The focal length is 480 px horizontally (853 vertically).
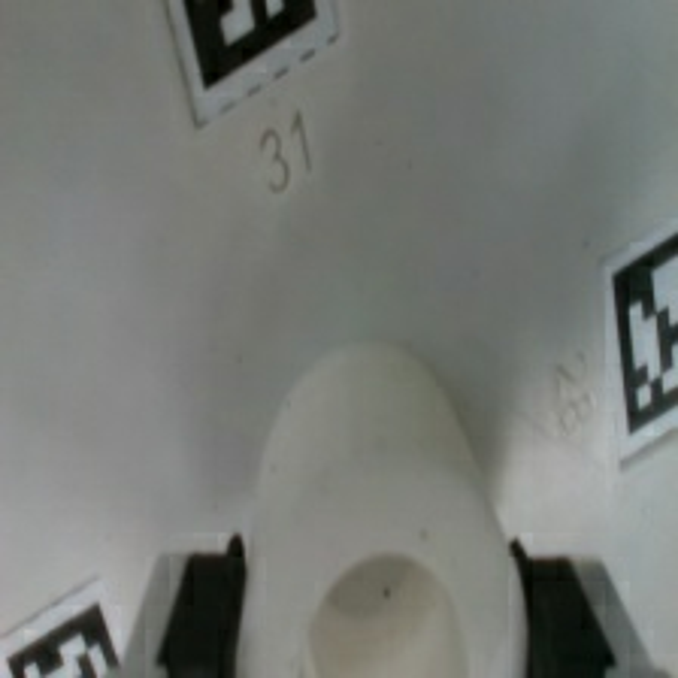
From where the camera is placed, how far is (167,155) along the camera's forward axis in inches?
3.28

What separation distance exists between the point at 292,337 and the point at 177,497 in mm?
30

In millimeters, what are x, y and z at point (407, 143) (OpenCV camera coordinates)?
(12, -20, 87)

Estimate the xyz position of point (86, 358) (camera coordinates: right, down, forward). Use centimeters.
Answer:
(-4.8, 0.3, 8.9)

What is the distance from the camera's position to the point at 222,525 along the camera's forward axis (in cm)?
9.9

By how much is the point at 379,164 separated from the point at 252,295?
0.027 meters

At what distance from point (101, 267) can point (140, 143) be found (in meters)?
0.015

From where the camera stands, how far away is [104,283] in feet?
0.284

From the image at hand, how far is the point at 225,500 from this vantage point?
3.85 inches

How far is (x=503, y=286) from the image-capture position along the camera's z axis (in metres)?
0.095

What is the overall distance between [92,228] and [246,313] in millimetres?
28

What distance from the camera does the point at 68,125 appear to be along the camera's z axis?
0.080 meters

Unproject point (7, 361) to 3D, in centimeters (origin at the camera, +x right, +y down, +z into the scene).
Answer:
(-6.1, 0.3, 8.7)

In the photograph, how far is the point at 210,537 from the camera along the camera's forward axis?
0.099m

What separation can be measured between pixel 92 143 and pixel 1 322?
1.00 inches

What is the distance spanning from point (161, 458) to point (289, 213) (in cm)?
3.7

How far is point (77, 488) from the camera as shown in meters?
0.093

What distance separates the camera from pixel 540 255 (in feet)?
0.310

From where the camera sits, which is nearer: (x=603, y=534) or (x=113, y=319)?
(x=113, y=319)
